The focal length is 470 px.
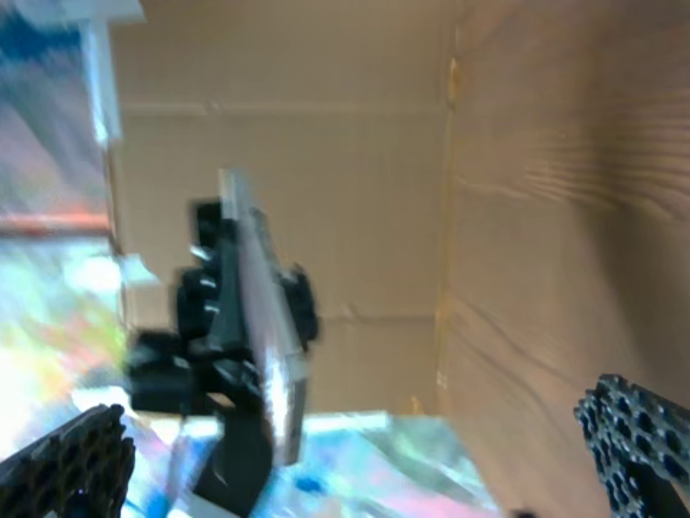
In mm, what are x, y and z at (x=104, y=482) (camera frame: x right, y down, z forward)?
(-45, 42, 85)

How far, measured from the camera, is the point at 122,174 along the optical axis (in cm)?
77.2

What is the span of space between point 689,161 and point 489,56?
39.9 centimetres

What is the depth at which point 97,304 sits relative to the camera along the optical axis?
0.817 metres

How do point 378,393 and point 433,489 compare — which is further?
point 433,489

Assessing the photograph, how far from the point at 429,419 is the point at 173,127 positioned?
753 millimetres

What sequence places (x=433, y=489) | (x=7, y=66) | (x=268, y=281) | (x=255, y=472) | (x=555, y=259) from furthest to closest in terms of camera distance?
(x=433, y=489) → (x=7, y=66) → (x=555, y=259) → (x=255, y=472) → (x=268, y=281)

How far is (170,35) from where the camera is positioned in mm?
734

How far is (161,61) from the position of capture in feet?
2.431

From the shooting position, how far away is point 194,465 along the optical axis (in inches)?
13.43

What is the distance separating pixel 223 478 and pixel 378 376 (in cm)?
61.1

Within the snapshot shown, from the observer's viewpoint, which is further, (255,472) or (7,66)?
(7,66)

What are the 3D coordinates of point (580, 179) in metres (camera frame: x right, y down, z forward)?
(0.232, -0.079, 0.463)

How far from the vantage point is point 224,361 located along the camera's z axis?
329 mm

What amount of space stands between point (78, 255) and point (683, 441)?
888 mm

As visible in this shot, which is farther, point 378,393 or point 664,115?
point 378,393

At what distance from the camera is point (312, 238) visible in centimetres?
83.9

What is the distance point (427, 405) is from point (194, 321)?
0.736 meters

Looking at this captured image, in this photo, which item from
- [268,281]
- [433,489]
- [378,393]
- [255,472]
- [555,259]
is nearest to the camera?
[268,281]

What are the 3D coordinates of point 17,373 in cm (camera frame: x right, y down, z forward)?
(-59.4, 20.8, 82.9)

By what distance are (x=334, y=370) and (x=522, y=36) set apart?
2.103 feet

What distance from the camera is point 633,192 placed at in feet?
1.276

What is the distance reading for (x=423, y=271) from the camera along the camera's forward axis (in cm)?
88.1
